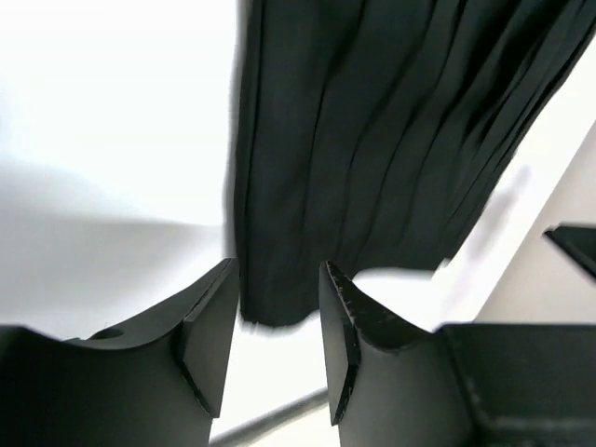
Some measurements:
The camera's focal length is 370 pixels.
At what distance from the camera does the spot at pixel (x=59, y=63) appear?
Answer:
12.5 cm
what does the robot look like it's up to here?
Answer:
Probably picking up or folding cloth
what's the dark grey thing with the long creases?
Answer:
A piece of cloth
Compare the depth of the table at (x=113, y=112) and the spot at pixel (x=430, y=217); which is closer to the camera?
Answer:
the table at (x=113, y=112)
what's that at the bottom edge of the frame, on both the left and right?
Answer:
Those are the two black fingers of the gripper.
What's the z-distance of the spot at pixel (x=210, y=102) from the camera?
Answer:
16.9 cm
